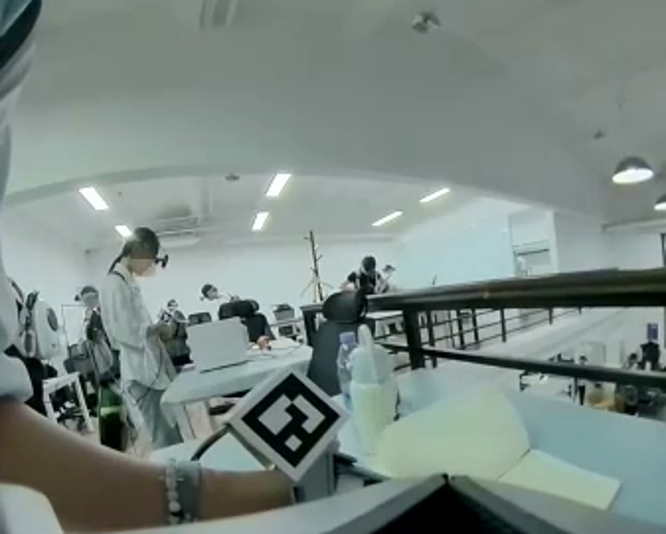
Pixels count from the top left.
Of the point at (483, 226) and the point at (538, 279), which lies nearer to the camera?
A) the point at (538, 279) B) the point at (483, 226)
A

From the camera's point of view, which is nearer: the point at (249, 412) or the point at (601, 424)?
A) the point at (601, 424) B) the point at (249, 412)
B

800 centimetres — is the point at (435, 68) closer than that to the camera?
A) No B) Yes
B

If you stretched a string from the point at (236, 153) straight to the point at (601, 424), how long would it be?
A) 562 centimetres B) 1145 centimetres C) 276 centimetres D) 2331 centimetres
C

